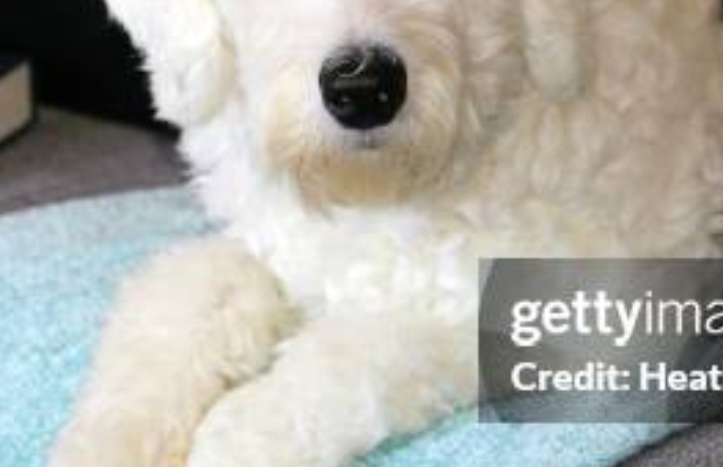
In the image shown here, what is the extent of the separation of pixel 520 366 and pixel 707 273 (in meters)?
0.22

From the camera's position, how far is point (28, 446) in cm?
195

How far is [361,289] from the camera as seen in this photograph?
1966 millimetres

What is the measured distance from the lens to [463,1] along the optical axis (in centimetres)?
183

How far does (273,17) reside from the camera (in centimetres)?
182

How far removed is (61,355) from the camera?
6.58 ft

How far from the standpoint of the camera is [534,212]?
1.98 m

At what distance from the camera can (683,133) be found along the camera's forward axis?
2061mm

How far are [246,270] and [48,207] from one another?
36cm

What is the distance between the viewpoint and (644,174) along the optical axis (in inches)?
79.7

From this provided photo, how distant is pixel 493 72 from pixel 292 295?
29 cm

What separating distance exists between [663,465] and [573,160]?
1.00 ft

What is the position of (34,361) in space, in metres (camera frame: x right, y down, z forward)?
(-0.28, 0.11, 2.01)

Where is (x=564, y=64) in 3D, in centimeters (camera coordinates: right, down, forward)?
(16, -14, 190)

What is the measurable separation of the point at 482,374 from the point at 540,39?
0.90 ft

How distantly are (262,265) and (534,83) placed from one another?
0.95 feet

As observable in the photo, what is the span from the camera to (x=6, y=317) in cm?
207

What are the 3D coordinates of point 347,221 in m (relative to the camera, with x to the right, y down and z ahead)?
(-0.01, -0.01, 1.96)
